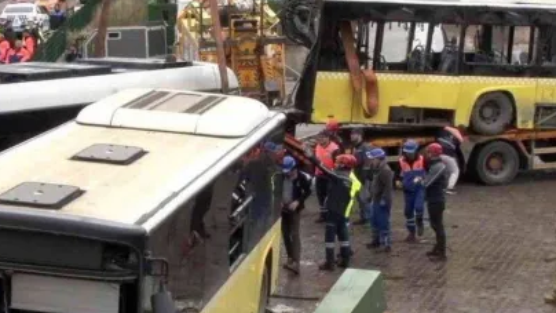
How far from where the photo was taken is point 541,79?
23.0 metres

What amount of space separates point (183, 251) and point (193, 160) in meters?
1.24

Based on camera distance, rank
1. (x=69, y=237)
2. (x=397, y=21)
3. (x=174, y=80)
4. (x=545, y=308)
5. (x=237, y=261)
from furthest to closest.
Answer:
1. (x=397, y=21)
2. (x=174, y=80)
3. (x=545, y=308)
4. (x=237, y=261)
5. (x=69, y=237)

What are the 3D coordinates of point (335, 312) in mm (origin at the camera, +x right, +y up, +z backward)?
(549, -1501, -12323)

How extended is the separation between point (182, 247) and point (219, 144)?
212 cm

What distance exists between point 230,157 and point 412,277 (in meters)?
6.47

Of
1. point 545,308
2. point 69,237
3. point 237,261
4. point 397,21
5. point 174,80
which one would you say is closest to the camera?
point 69,237

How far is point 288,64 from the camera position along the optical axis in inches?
1518

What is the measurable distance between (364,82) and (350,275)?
9642 millimetres

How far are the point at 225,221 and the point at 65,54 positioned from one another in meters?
24.1

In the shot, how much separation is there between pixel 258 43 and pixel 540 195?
27.6 feet

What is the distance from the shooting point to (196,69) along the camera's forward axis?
19.6 meters

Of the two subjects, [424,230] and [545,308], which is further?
[424,230]

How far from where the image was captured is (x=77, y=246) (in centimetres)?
811

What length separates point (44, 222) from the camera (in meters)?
8.11

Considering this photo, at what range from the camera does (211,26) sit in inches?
1178

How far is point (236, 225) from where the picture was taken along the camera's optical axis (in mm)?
11798

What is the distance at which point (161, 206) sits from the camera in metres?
9.00

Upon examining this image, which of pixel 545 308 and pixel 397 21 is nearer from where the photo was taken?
pixel 545 308

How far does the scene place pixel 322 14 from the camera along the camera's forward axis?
74.1ft

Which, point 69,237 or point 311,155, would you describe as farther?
point 311,155

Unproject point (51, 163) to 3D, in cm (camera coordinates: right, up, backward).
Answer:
(-179, -5, -995)

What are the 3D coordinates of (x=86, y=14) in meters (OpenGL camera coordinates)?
(-6.36, 4.70, -41.82)
